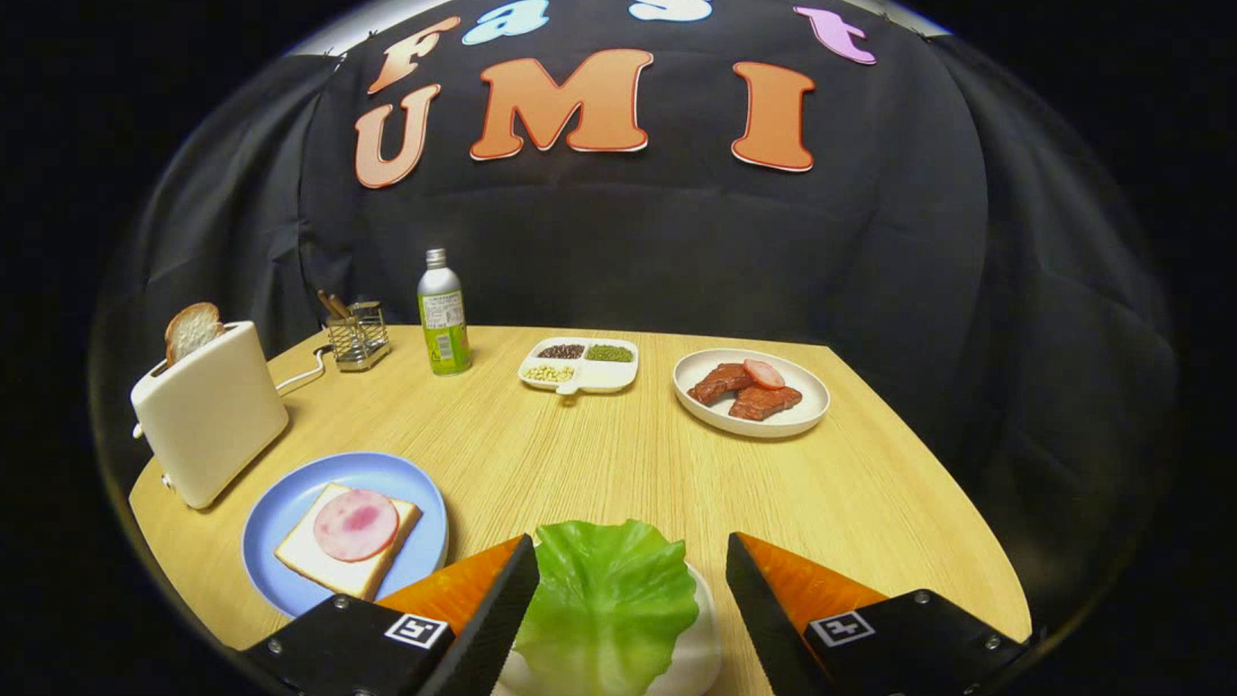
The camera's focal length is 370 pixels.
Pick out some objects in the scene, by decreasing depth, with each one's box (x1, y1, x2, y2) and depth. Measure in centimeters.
1. white divided plate: [673, 349, 830, 437], 51.3 cm
2. white divided plate: [518, 336, 640, 393], 48.1 cm
3. pink ham slice: [743, 359, 785, 390], 45.8 cm
4. brown cooked meat: [687, 362, 754, 406], 45.4 cm
5. green bottle: [418, 248, 472, 375], 43.7 cm
6. brown cooked meat: [729, 385, 802, 421], 42.7 cm
7. pink ham slice: [313, 489, 399, 562], 20.5 cm

